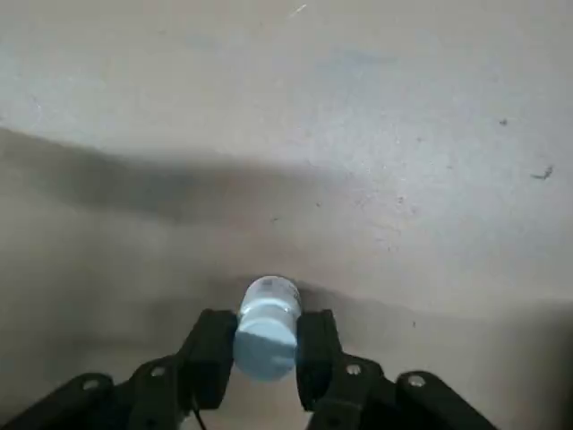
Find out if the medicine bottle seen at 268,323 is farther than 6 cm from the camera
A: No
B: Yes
B
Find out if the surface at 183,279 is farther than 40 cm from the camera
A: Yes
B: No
B
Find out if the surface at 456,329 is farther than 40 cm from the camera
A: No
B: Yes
A
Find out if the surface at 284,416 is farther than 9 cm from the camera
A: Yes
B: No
A
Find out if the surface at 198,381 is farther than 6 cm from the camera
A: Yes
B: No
A
